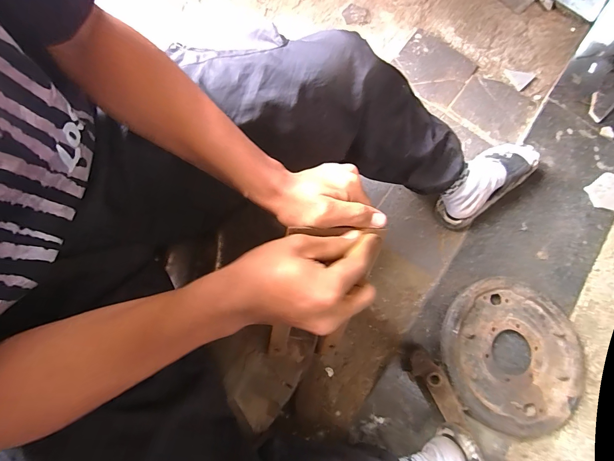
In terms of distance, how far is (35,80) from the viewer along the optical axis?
0.802 feet

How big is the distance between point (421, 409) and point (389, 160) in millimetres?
489

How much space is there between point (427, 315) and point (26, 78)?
69.7 cm

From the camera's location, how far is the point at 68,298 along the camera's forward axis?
328 millimetres

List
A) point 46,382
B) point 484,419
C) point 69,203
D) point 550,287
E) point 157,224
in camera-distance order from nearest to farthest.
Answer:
point 46,382, point 69,203, point 157,224, point 484,419, point 550,287

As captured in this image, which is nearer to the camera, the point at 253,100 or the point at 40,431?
the point at 40,431

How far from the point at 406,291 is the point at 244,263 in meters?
0.497

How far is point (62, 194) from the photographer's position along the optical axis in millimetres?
301

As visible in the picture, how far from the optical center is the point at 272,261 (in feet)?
0.869

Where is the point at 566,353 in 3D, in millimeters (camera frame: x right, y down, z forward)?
(518, 245, 634)

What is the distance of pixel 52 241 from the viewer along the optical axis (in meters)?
0.298

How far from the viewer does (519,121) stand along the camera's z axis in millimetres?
790

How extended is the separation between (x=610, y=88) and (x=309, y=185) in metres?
0.949

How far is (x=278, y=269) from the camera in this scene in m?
0.261

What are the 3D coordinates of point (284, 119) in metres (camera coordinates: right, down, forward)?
(-0.029, -0.140, 0.401)

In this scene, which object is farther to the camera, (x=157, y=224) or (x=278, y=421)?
(x=278, y=421)

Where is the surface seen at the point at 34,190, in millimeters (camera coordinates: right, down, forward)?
(-230, -34, 268)

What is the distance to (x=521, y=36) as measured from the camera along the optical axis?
0.853m

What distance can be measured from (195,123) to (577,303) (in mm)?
837

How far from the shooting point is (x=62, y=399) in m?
0.254

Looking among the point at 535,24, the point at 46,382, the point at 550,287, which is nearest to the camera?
the point at 46,382

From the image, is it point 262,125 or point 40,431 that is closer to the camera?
point 40,431

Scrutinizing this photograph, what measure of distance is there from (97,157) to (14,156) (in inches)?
4.46
